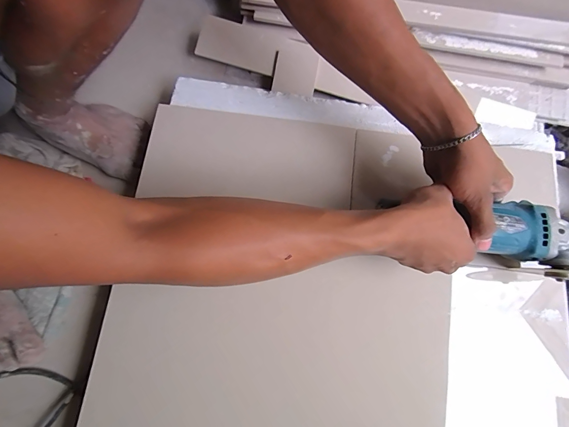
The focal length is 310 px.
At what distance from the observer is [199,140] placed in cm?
48.0

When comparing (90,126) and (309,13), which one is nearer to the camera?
(309,13)

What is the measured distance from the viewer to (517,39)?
50.4 cm

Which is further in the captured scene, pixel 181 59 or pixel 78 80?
pixel 181 59

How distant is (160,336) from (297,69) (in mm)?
533

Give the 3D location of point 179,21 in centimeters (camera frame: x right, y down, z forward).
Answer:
(-20.2, -36.8, 60.1)

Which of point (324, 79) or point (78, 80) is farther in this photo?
point (324, 79)

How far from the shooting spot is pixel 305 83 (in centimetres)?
53.9

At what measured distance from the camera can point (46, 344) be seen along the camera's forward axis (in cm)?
45.1

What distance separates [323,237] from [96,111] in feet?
1.482

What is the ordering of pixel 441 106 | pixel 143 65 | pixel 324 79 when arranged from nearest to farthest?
pixel 441 106, pixel 324 79, pixel 143 65

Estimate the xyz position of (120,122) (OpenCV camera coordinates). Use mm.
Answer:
(-270, -150, 515)

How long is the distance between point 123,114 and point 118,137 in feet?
0.155

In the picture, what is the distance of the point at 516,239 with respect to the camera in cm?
36.0

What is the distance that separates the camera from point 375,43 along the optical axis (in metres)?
0.317

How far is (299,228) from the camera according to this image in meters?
0.284

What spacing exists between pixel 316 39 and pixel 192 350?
1.765 feet

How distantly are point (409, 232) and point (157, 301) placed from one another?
1.588 feet

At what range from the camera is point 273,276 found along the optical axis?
0.964 feet

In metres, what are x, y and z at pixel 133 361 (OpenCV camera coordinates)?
(-0.262, 0.257, 0.543)

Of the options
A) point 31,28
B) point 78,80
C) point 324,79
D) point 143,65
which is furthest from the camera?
point 143,65

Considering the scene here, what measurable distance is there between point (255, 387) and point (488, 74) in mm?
686

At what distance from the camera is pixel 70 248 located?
0.198 m
